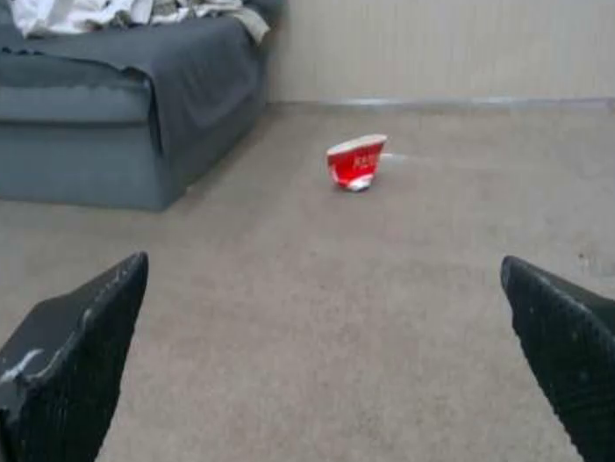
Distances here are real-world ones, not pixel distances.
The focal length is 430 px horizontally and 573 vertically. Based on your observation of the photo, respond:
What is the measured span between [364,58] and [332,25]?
137mm

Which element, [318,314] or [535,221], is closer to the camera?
[318,314]

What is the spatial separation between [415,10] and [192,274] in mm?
1058

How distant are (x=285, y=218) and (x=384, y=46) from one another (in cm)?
78.9

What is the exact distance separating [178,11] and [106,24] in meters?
0.197

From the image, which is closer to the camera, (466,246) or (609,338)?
(609,338)

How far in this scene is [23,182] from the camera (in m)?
1.052

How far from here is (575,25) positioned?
4.506 ft

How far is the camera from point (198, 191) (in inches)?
40.33

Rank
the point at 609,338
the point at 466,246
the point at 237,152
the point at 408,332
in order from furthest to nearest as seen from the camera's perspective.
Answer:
the point at 237,152 > the point at 466,246 > the point at 408,332 > the point at 609,338

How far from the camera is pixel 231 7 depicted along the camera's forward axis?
1269mm

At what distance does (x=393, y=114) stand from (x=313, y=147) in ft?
1.119

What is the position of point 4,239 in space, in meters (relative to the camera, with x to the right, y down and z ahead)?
(-0.669, 0.013, 0.898)

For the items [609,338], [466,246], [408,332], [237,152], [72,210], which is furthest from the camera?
[237,152]

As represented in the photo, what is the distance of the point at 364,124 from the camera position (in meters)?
1.367

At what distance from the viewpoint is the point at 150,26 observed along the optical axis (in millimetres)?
1120

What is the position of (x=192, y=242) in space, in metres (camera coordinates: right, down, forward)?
(-0.227, 0.018, 0.835)

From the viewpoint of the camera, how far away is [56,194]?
1.037 meters

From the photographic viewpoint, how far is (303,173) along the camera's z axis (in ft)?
3.580

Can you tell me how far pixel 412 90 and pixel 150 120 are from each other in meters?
0.951

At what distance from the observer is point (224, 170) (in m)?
1.118

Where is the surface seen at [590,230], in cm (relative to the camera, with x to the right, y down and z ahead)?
(53.0, 0.1, 84.6)
